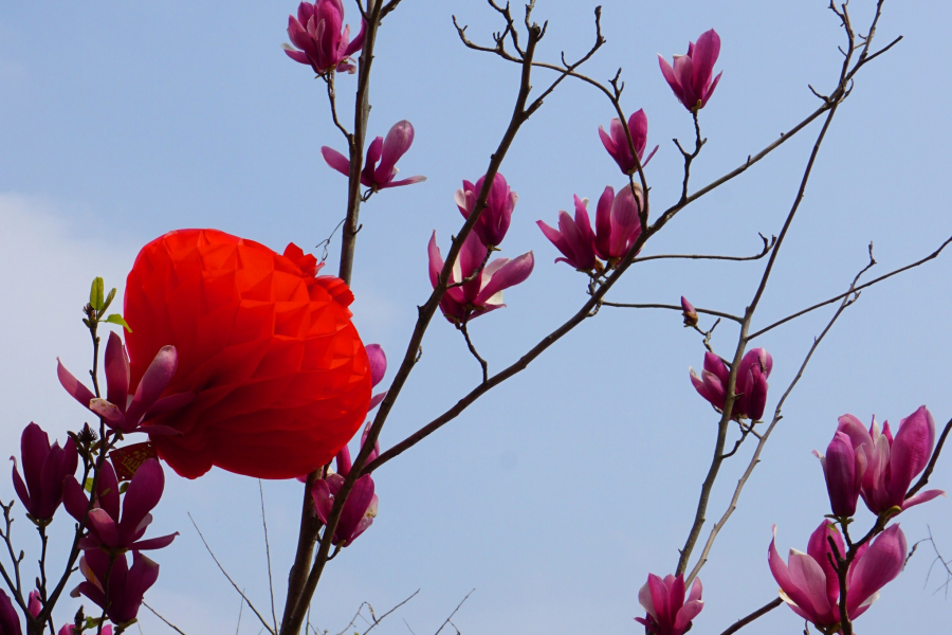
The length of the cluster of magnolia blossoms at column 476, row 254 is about 15.7 cm.
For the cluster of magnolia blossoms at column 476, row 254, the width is 10.8 cm.
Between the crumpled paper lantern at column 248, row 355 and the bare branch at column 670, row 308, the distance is 60.5 cm.
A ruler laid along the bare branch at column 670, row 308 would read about 16.0 cm.
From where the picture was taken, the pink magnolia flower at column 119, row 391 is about 85.9 cm away.
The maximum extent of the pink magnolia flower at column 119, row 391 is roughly 10.5 cm.
